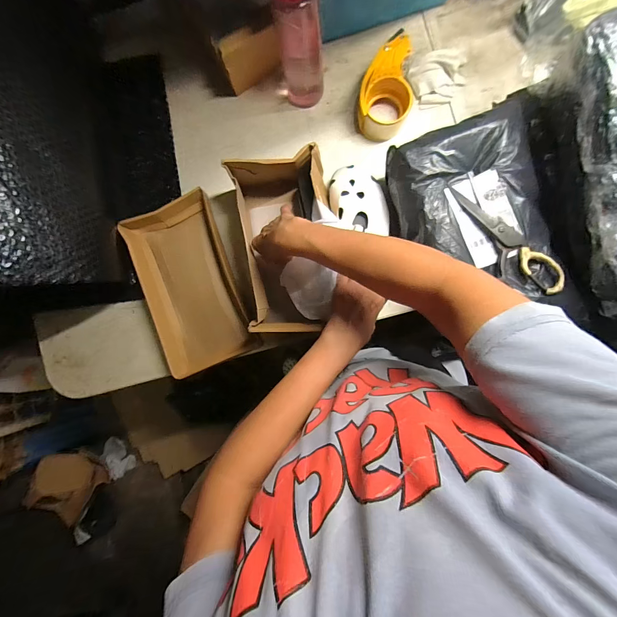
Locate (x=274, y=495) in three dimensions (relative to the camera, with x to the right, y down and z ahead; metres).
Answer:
(-0.026, 0.144, 0.227)

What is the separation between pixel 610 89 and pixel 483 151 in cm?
12.8

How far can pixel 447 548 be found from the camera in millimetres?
139

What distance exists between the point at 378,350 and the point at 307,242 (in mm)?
276

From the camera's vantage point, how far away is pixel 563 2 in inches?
18.58

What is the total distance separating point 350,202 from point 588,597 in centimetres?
47.6

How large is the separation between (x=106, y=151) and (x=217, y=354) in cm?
42.6

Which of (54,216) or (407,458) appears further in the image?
(54,216)

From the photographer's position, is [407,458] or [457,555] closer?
[457,555]

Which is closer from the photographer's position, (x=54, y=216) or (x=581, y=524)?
(x=581, y=524)

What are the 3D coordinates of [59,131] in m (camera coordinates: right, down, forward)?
(-0.358, -0.255, 0.424)

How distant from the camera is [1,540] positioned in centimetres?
150.0

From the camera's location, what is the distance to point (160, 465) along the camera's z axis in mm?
1167

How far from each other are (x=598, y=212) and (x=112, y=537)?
1697mm

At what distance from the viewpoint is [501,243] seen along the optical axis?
41.3cm

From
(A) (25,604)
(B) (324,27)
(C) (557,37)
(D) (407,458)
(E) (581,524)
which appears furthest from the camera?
(A) (25,604)

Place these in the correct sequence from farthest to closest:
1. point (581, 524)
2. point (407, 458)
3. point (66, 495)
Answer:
point (66, 495) → point (407, 458) → point (581, 524)

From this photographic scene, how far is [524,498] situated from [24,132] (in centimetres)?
62.6

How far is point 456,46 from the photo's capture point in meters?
0.543

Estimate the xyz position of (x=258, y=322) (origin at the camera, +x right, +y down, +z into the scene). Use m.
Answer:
(-0.079, 0.023, 0.462)

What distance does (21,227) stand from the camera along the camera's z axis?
0.384 metres

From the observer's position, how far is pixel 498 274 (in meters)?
0.418

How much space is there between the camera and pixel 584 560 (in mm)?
117
